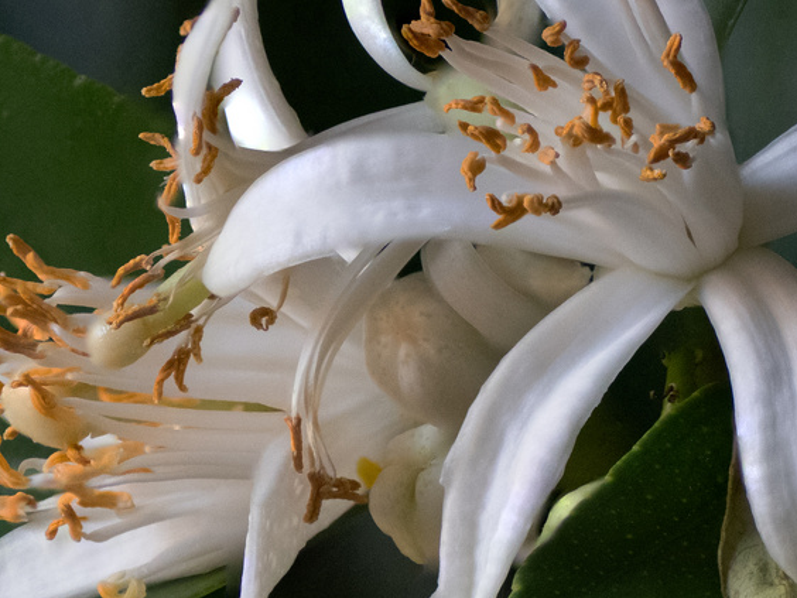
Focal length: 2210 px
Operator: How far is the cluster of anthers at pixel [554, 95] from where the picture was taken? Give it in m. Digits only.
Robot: 0.096
